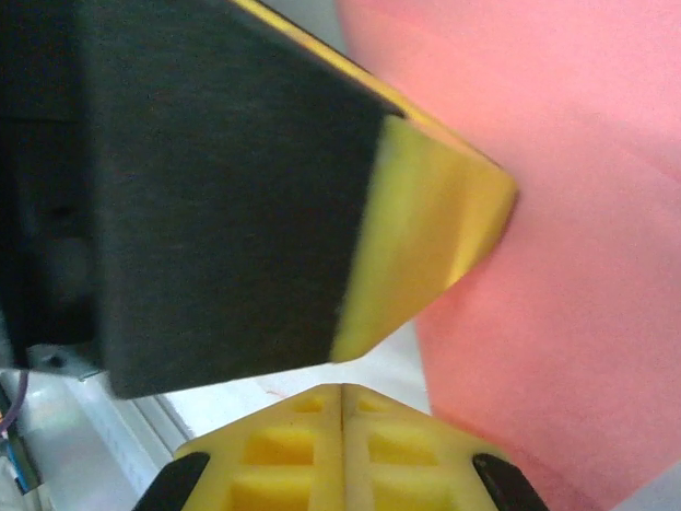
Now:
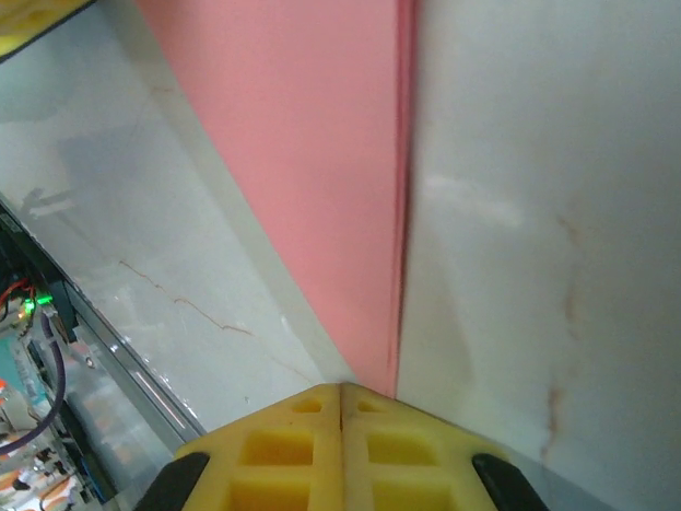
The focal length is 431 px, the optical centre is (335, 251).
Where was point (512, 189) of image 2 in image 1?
out of view
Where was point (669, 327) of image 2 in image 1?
out of view
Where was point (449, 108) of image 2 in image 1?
out of view
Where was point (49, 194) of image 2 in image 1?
hidden
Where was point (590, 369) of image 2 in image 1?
out of view
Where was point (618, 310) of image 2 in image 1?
out of view
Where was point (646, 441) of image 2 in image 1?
out of view
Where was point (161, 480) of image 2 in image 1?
on the gripper
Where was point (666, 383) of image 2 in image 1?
out of view
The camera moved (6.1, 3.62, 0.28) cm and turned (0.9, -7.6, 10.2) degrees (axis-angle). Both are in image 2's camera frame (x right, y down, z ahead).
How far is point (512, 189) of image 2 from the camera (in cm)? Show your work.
In image 1: out of view, so can't triangulate
Depth by eye ~ 5.1 cm
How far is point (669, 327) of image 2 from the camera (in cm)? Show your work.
In image 1: out of view, so can't triangulate
Depth by eye ~ 4.5 cm
